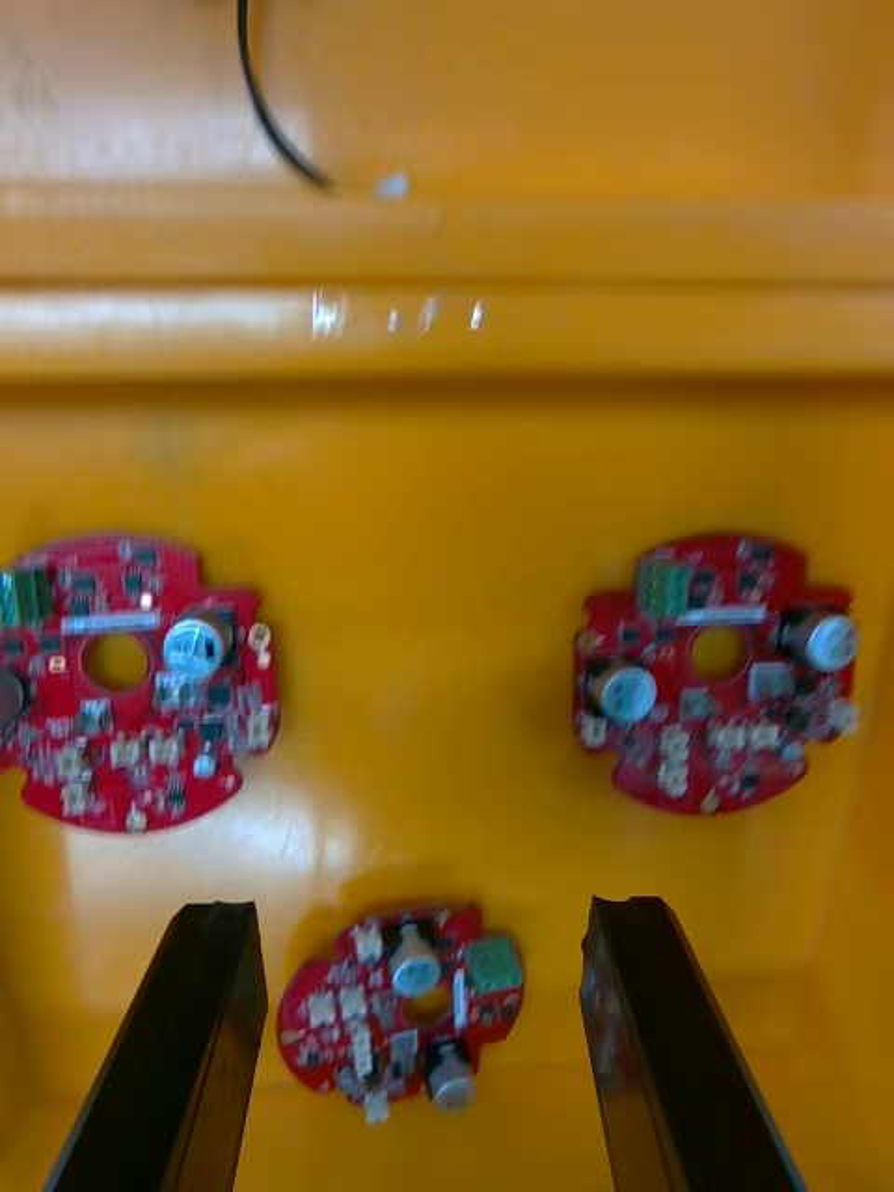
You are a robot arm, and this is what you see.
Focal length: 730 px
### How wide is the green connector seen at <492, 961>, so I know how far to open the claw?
~18 mm

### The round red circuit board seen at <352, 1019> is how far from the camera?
~256 mm

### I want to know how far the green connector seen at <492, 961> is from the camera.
~253 mm

